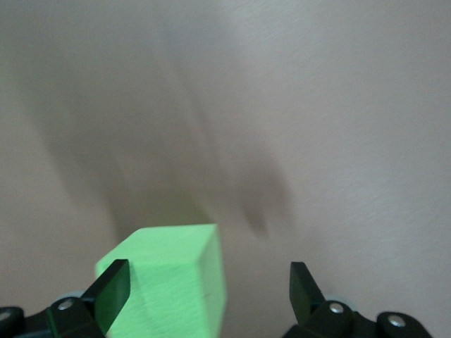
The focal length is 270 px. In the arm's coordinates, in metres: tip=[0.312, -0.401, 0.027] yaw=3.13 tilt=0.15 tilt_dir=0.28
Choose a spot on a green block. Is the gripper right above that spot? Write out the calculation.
Green block: pixel (176, 301)
Going straight down, the gripper lands at: (210, 275)
Error right in the picture ≈ -0.014 m
Error up in the picture ≈ -0.004 m
Picture right, in the arm's axes = (cos(yaw), sin(yaw)) = (cos(3.13), sin(3.13)) = (-1.000, 0.012)
Picture up, in the arm's axes = (-sin(yaw), cos(yaw)) = (-0.012, -1.000)
Move = error right × picture right + error up × picture up = -0.014 × (-1.000, 0.012) + (-0.004) × (-0.012, -1.000) = (0.014, 0.004) m
Target = tip + move = (0.312, -0.401) + (0.014, 0.004) = (0.326, -0.397) m
Length of the move = √(0.014² + 0.004²) = 0.015 m
Lined up (within 0.02 m)? 0.015 < 0.02, so yes
